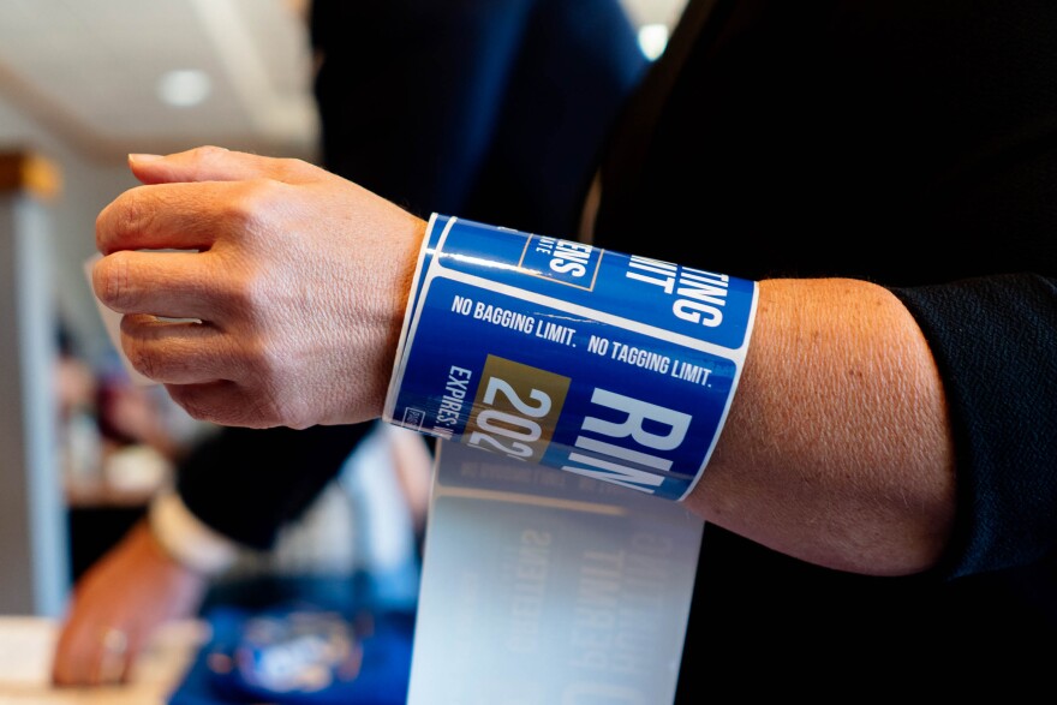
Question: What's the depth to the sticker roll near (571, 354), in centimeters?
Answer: 26.3

